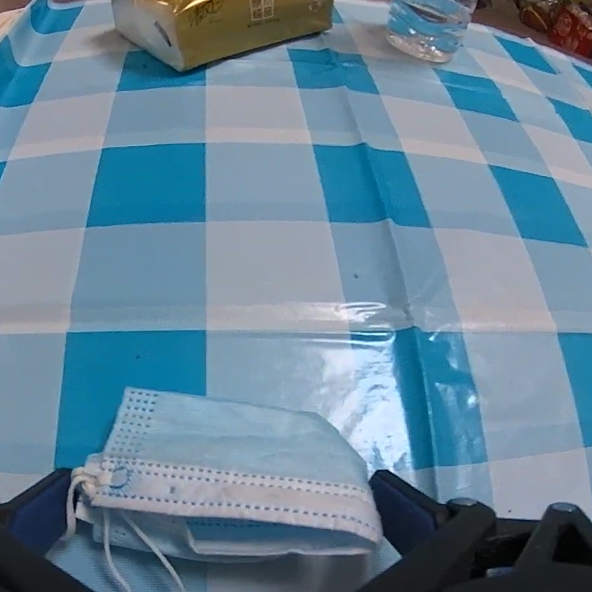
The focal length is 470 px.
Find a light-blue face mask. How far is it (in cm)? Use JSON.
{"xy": [187, 478], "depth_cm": 12.3}
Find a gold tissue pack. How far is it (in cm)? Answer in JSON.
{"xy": [201, 4], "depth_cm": 20.9}
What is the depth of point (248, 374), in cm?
16.6
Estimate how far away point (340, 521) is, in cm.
11.0
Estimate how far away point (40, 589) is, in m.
0.06
